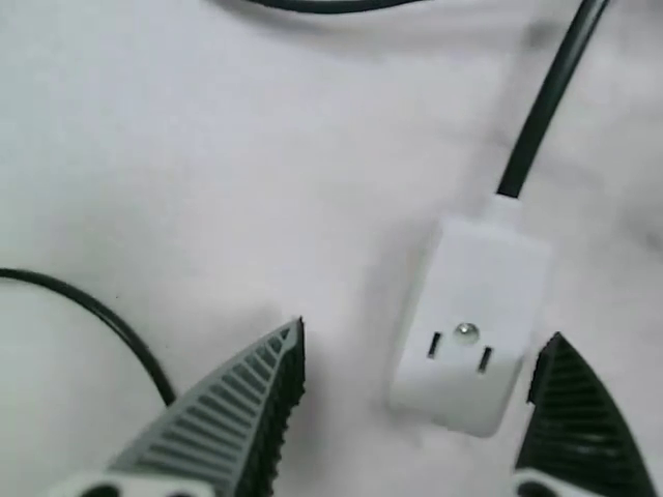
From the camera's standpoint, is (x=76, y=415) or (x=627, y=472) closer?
(x=627, y=472)

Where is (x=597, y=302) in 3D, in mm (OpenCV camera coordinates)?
(78, 17, 135)

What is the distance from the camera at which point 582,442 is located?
83 millimetres

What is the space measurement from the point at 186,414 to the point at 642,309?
125mm

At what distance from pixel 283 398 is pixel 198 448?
1.00 inches

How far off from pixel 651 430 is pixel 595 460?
0.084 metres

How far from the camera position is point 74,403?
0.161 meters

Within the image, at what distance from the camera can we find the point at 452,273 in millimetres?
113

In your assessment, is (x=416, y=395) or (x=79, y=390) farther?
(x=79, y=390)

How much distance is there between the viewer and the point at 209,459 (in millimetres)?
85

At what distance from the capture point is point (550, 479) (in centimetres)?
7.4

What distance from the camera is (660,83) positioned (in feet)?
0.392

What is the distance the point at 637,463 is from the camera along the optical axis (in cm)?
7.8

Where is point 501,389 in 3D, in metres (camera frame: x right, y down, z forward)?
(0.044, 0.036, 0.116)

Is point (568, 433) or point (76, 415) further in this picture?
point (76, 415)

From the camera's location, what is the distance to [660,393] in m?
0.138

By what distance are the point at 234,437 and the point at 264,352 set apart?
2.6cm
